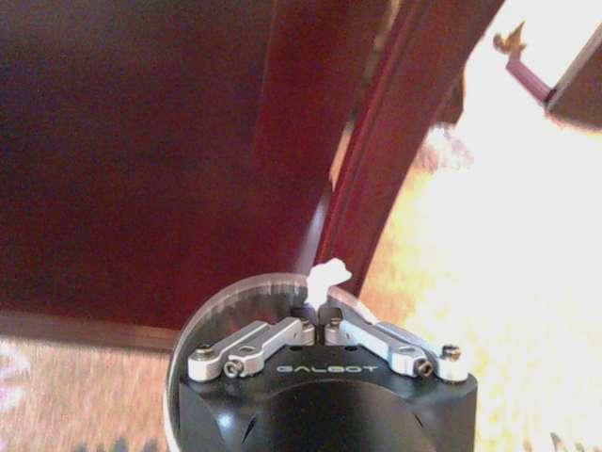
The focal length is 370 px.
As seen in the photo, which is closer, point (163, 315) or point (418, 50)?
point (418, 50)

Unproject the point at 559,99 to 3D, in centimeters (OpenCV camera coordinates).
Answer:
(116.7, -57.7, 162.5)

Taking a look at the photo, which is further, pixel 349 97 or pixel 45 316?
pixel 349 97

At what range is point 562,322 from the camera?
2.664 ft

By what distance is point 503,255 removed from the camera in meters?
0.925

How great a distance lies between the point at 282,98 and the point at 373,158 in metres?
0.392

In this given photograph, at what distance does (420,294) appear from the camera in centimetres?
78.3

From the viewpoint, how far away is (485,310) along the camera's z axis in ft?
2.588

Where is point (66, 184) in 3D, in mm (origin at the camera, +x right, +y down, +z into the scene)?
(-421, -82, 665)

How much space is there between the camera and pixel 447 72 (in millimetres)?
319

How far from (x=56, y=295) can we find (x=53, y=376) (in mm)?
114

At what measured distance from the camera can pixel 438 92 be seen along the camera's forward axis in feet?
1.098

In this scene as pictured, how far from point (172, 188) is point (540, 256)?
92.2 centimetres

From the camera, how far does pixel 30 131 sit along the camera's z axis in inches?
26.44

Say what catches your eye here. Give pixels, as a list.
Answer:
- white paper wad (328, 275)

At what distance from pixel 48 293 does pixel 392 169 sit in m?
0.510

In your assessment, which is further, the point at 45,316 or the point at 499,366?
the point at 499,366

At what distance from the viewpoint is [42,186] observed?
0.650 meters
